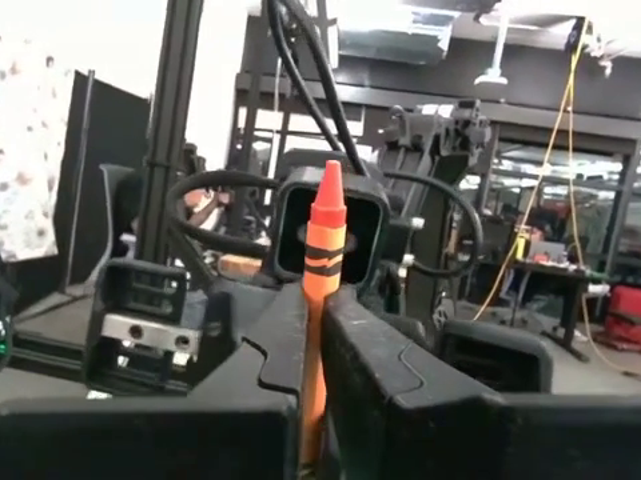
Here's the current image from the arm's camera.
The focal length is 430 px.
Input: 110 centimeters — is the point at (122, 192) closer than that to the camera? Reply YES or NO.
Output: NO
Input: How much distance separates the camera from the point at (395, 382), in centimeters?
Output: Around 6.5 centimeters
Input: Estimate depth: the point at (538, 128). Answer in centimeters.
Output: Around 439.2 centimeters
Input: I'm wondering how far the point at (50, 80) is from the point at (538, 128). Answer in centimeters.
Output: Around 421.8 centimeters
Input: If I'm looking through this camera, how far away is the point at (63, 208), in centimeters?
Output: Around 288.2 centimeters
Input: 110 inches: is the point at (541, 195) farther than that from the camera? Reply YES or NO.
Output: YES
